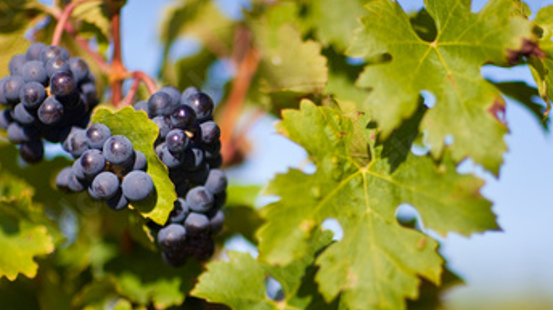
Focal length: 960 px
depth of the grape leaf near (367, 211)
45 cm

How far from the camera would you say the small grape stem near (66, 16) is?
53 cm

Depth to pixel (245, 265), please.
51 cm

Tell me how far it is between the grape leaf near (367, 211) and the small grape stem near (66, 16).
21 cm

